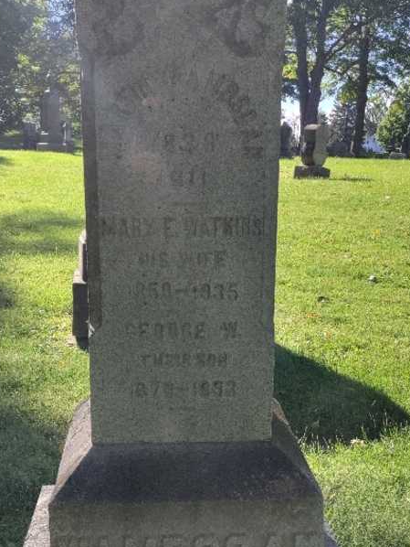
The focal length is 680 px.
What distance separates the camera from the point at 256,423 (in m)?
2.46

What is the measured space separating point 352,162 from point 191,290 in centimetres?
2237

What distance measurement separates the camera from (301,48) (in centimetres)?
3346

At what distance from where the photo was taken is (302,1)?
32.5m

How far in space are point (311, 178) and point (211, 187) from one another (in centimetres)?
1592

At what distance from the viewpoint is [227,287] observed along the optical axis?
2.37 meters

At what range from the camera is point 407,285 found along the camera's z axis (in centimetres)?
834

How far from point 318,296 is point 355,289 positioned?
60 centimetres

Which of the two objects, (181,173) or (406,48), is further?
(406,48)

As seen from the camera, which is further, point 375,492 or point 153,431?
point 375,492

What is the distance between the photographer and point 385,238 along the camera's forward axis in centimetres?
1085

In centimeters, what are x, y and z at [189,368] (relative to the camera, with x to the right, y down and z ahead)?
(-6, 34, 241)

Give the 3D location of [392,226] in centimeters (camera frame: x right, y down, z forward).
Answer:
(319, -79, 1177)

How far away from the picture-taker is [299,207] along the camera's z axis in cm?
1349

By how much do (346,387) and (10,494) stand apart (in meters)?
2.73

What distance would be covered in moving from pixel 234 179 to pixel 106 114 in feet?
1.53

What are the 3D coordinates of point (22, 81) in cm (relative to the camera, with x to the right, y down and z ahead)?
(-966, -1007, 3664)

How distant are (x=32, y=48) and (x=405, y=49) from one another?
1845cm

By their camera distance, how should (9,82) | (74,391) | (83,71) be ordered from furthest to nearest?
(9,82) > (74,391) > (83,71)

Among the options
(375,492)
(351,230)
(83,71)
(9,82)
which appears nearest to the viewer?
(83,71)

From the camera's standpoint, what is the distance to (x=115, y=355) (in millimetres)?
2389

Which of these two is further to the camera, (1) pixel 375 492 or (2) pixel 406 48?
(2) pixel 406 48

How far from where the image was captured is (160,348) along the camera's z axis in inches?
94.1
